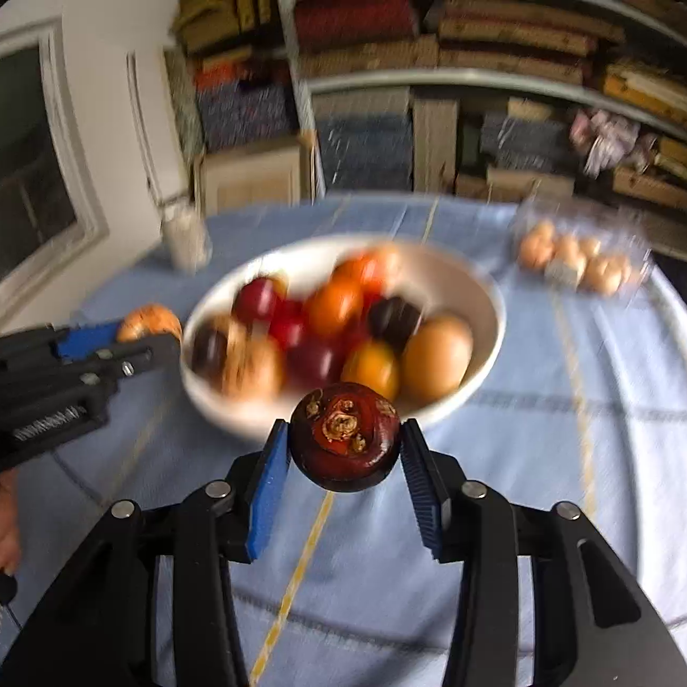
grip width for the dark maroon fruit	4cm
